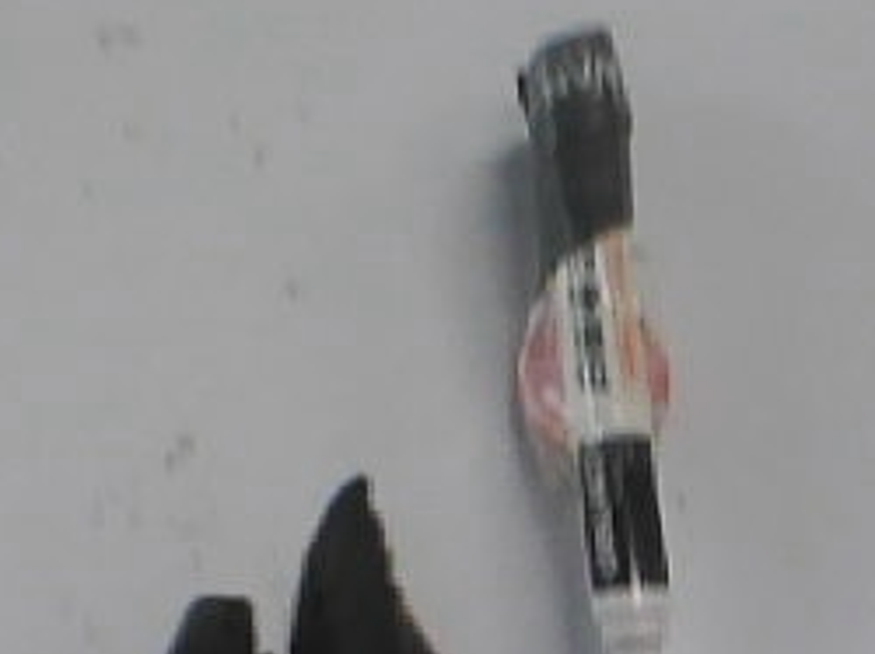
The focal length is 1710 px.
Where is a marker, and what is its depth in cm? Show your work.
Pixel: (593, 365)
Edges: (595, 29), (595, 624)
Size in pixels = 624 - 29 = 595 px
Actual size ~ 11.5 cm
Depth = focal length * actual size / size in pixels = 1710 * 11.5 / 595 = 33.1 cm
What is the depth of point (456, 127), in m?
0.366
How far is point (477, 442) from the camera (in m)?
0.346
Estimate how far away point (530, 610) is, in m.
0.336
